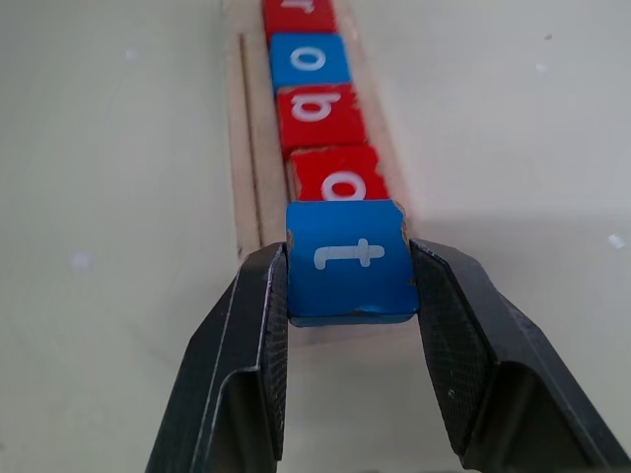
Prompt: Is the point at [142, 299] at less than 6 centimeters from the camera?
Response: no

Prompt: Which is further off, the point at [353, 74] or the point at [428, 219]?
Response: the point at [353, 74]

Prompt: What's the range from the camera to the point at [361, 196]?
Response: 12.8 centimeters

